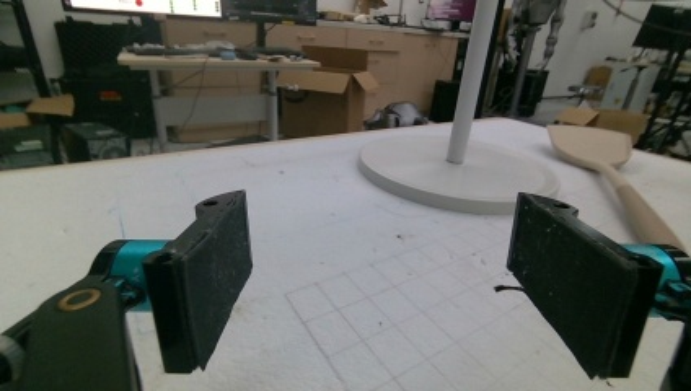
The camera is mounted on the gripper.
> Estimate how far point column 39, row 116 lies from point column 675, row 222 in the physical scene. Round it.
approx. 8 feet
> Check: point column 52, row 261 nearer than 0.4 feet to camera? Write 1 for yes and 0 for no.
0
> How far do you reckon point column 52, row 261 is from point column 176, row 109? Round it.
approx. 6 feet
